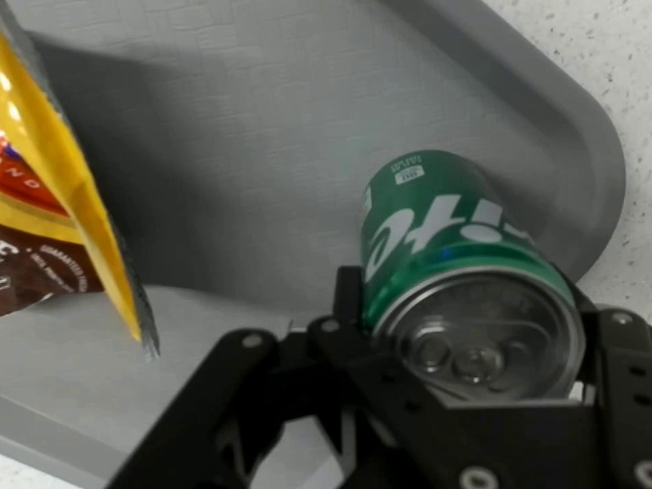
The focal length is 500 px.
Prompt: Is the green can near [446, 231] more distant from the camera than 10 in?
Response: no

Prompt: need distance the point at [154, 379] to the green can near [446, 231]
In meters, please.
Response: roughly 0.193 m

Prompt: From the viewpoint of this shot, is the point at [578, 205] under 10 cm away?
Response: no

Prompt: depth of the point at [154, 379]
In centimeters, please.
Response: roughly 26.4 cm

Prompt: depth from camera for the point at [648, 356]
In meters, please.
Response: roughly 0.096 m

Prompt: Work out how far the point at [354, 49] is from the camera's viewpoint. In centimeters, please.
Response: roughly 19.1 cm

